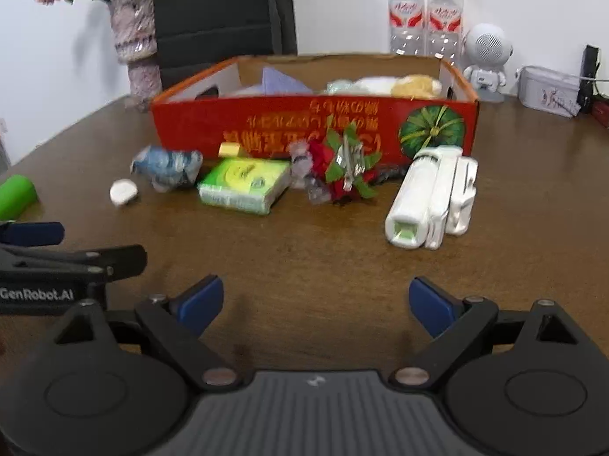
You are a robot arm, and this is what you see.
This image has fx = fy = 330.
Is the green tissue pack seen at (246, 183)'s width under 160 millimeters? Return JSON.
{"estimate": true}

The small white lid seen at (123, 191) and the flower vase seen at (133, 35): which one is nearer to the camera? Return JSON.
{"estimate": "small white lid"}

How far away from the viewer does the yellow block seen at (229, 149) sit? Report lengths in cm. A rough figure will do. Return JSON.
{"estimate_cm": 29}

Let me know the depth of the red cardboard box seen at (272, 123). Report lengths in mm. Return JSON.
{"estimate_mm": 289}

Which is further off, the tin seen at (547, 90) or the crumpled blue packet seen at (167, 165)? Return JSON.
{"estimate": "tin"}

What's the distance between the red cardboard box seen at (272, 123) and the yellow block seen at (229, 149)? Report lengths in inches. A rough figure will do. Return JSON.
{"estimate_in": 2}

